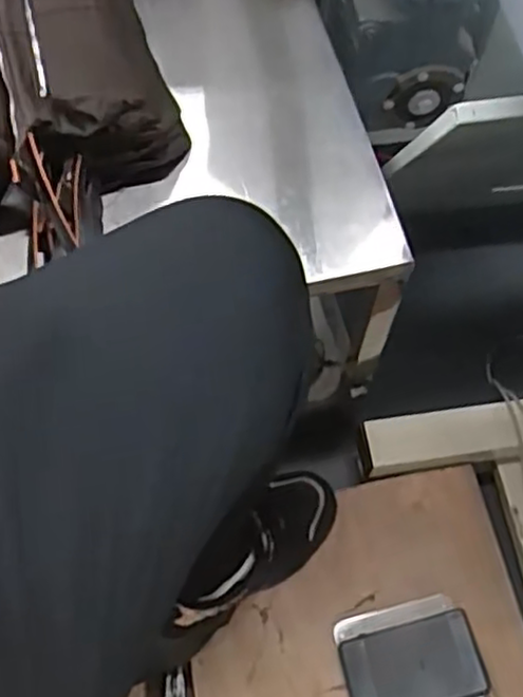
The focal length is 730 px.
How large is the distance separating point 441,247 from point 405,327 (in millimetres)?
171

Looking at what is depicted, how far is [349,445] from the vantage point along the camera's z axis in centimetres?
108.3

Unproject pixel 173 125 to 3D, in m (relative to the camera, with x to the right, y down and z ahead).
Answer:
(-0.084, -0.215, 0.687)

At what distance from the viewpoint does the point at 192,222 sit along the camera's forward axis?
19.60 inches

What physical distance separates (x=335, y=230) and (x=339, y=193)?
0.04 metres

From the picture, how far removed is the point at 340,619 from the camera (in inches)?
35.51

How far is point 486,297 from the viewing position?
45.34 inches

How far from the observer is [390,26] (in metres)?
0.76

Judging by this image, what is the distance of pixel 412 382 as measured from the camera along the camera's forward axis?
1.13 meters

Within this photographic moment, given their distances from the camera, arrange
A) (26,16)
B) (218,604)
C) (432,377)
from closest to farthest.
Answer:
(26,16)
(218,604)
(432,377)

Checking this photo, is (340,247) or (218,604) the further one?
(218,604)

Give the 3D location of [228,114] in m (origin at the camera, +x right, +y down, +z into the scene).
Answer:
(-0.035, -0.249, 0.756)

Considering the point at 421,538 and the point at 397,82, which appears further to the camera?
the point at 421,538

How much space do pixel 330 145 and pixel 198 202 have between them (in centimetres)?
26.8

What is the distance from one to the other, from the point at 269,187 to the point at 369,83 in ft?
0.80

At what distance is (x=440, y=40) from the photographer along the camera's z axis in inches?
30.64

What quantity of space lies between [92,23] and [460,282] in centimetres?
73.7

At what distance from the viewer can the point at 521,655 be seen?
867 millimetres

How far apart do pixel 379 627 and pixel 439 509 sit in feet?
0.52

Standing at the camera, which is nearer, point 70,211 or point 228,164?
point 70,211

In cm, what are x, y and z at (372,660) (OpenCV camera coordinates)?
(12.5, 34.6, 85.1)

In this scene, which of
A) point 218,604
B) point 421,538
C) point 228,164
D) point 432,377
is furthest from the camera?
point 432,377

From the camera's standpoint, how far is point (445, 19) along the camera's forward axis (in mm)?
743
